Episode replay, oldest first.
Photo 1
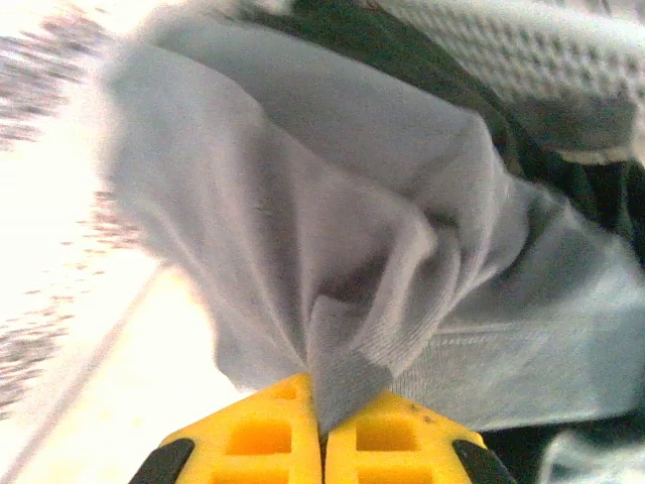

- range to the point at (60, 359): 0.445 meters
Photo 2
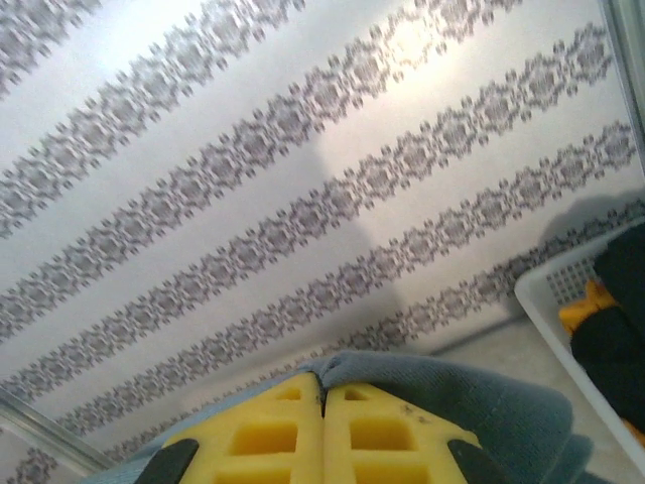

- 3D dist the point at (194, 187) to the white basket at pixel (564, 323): 0.536 meters
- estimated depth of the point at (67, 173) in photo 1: 0.345 meters
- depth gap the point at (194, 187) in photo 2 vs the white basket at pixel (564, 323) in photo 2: 0.078 meters
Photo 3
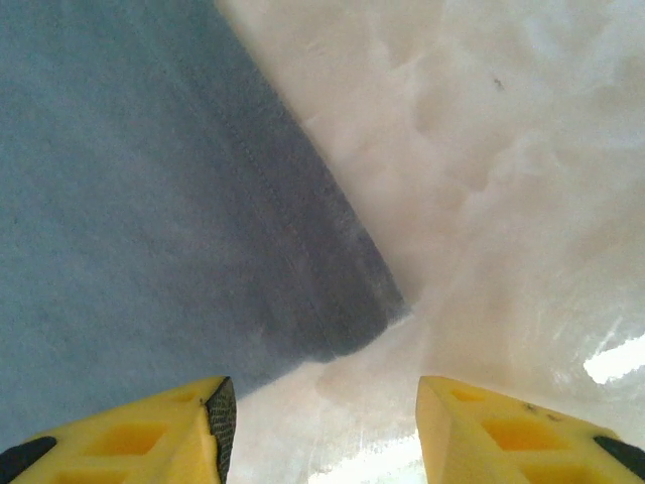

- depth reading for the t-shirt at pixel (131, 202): 0.120 meters
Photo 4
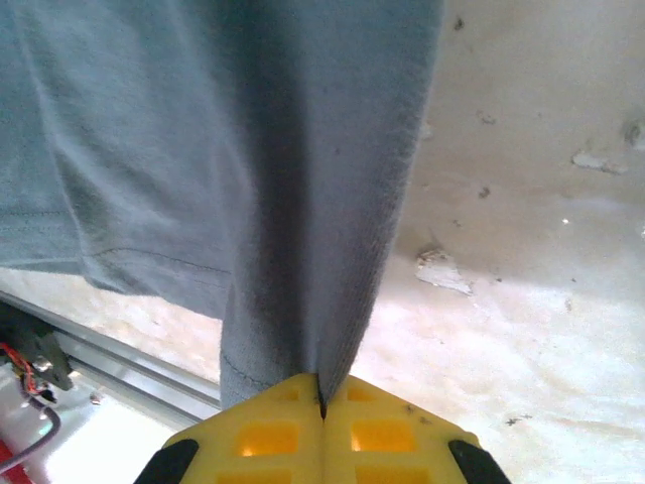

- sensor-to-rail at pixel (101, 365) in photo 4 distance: 0.282 meters
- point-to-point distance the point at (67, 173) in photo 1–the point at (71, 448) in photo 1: 0.303 meters
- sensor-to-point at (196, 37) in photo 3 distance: 0.104 meters
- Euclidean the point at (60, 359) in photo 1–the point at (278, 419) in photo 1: 0.482 meters
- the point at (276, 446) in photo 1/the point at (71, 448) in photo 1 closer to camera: the point at (276, 446) in photo 1
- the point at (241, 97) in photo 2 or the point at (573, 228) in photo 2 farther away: the point at (573, 228) in photo 2
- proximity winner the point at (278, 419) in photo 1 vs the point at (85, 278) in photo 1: the point at (278, 419) in photo 1
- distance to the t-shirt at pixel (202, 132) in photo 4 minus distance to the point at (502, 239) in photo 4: 0.024 meters
